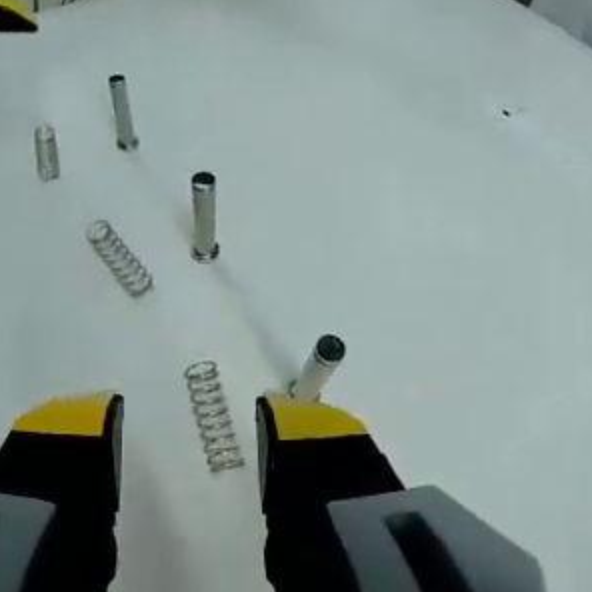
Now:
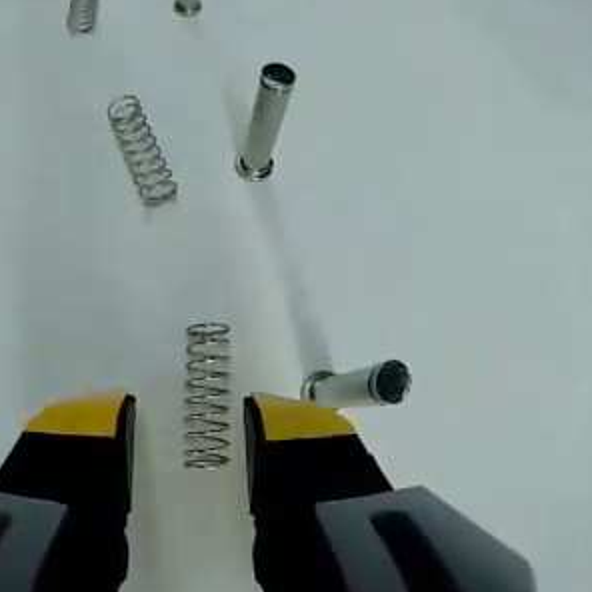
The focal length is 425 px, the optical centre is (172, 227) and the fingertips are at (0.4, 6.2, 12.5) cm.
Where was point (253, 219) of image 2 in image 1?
[216, 290]
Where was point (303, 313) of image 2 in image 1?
[272, 348]
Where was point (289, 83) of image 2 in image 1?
[212, 182]
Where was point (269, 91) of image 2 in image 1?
[199, 192]
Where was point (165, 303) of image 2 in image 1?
[160, 364]
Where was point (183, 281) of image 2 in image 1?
[171, 346]
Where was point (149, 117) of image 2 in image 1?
[118, 232]
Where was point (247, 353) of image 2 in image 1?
[234, 388]
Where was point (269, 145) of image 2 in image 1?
[210, 232]
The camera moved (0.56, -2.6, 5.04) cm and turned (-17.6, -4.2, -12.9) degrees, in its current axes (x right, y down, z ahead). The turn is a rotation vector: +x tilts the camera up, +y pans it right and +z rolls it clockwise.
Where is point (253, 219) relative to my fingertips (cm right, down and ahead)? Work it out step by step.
Same point in image 1: (216, 290)
Lens distortion: small
With the camera's turn undone = (216, 290) rotated by (17.6, 4.2, 12.9) degrees = (247, 171)
Parallax in y = 171 − 219 = -48 px
Pixels from centre = 171 − 227 = -56 px
Depth = (focal length × move down − pixels from centre × move ahead) / parallax = (425 × (-2.6) − (-56) × 5.04) / (-48) = (-1105 − (-282.24)) / (-48) = -822.76 / (-48) = 17.1 cm
Right of the camera = (x − centre x) × depth / focal length = (253 − 172) × 17.1 / 425 = 3.3 cm
Down from the camera = (y − centre y) × depth / focal length = (219 − 227) × 17.1 / 425 = -0.3 cm
Offset = (right, down, depth) − fingertips = (3.3, -0.3, 17.1) − (0.4, 6.2, 12.5) = (2.9, -6.5, 4.6) cm
Would closing now pinch that exact spot? no
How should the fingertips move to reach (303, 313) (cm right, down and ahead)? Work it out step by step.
Same point in image 1: (272, 348)
Lens distortion: small
With the camera's turn undone = (272, 348) rotated by (17.6, 4.2, 12.9) degrees = (286, 238)
Parallax in y = 238 − 313 = -75 px
Pixels from centre = 238 − 227 = 11 px
Depth = (focal length × move down − pixels from centre × move ahead) / parallax = (425 × (-2.6) − 11 × 5.04) / (-75) = (-1105 − 55.44) / (-75) = -1160.44 / (-75) = 15.5 cm
Right of the camera ≈ 5.0 cm
Down from the camera ≈ 3.3 cm
Offset = (right, down, depth) − fingertips = (5.0, 3.3, 15.5) − (0.4, 6.2, 12.5) = (4.6, -2.9, 3.0) cm
Would closing now pinch that exact spot? no
